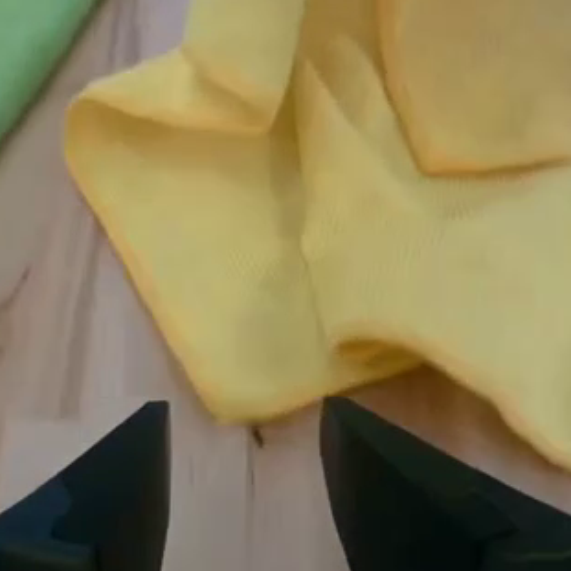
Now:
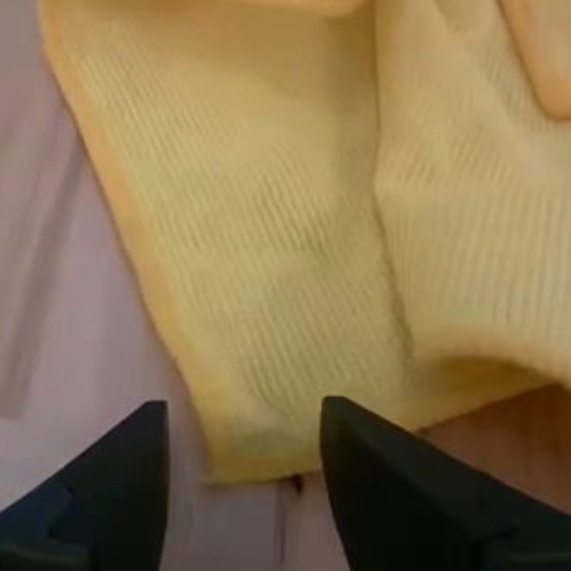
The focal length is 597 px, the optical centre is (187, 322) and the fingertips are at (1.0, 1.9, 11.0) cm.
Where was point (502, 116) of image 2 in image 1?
[388, 180]
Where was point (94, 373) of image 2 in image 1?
[122, 383]
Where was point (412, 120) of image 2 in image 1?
[323, 192]
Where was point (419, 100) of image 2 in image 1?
[327, 178]
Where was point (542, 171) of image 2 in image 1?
[418, 214]
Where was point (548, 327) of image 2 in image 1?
[416, 327]
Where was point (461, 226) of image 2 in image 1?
[360, 259]
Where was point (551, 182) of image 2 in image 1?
[425, 221]
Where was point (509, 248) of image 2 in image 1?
[391, 270]
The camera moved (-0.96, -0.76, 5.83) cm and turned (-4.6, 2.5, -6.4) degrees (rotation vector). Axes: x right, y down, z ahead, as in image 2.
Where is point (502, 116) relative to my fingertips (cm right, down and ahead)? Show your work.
Same point in image 1: (388, 180)
Lens distortion: small
Without the rotation = (388, 180) rotated by (4.6, -2.5, 6.4) degrees = (381, 153)
Parallax in x = 381 − 502 = -121 px
Pixels from centre = 381 − 187 = 194 px
Depth = (focal length × move right − pixels from centre × move ahead) / parallax = (597 × (-0.96) − 194 × 5.83) / (-121) = (-573.12 − 1131.02) / (-121) = -1704.14 / (-121) = 14.1 cm
Right of the camera = (x − centre x) × depth / focal length = (502 − 187) × 14.1 / 597 = 7.4 cm
Down from the camera = (y − centre y) × depth / focal length = (116 − 322) × 14.1 / 597 = -4.9 cm
From the fingertips = (right, down, depth) − fingertips = (7.4, -4.9, 14.1) − (1.0, 1.9, 11.0) = (6.4, -6.8, 3.1) cm
Between the fingers? no
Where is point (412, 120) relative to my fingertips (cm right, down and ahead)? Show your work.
Same point in image 1: (323, 192)
Lens distortion: small
Without the rotation = (323, 192) rotated by (4.6, -2.5, 6.4) degrees = (315, 157)
Parallax in x = 315 − 412 = -97 px
Pixels from centre = 315 − 187 = 128 px
Depth = (focal length × move right − pixels from centre × move ahead) / parallax = (597 × (-0.96) − 128 × 5.83) / (-97) = (-573.12 − 746.24) / (-97) = -1319.36 / (-97) = 13.6 cm
Right of the camera = (x − centre x) × depth / focal length = (412 − 187) × 13.6 / 597 = 5.1 cm
Down from the camera = (y − centre y) × depth / focal length = (120 − 322) × 13.6 / 597 = -4.6 cm
From the fingertips = (right, down, depth) − fingertips = (5.1, -4.6, 13.6) − (1.0, 1.9, 11.0) = (4.1, -6.5, 2.6) cm
Between the fingers? no
